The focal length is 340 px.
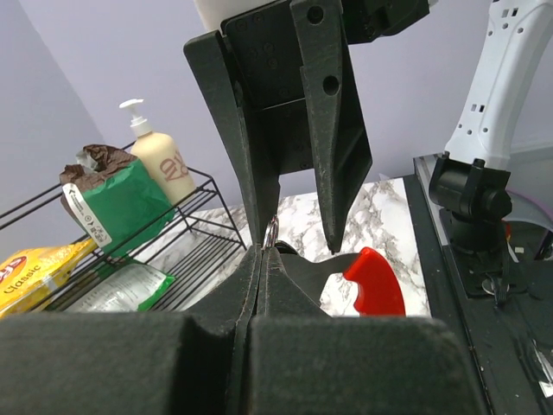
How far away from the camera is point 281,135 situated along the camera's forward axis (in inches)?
8.39

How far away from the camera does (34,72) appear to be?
0.722 m

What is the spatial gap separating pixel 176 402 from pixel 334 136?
0.144 m

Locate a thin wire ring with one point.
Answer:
(271, 232)

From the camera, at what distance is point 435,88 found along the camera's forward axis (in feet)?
2.194

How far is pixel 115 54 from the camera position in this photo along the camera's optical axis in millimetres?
745

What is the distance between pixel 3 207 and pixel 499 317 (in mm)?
827

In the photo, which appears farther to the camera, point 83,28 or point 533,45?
point 83,28

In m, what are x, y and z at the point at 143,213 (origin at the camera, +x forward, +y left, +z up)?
(0.519, 0.209, -0.002)

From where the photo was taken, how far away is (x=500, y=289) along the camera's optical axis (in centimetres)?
42.5

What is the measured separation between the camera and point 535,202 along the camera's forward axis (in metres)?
0.542

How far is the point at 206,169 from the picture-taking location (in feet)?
2.837

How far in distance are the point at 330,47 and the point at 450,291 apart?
41.2 cm

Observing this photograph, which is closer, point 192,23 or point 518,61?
point 518,61

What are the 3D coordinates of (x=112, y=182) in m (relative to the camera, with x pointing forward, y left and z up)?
(0.478, 0.236, 0.041)

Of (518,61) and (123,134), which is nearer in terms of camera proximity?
(518,61)

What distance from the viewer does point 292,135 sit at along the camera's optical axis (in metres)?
0.212

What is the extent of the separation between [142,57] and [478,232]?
736mm
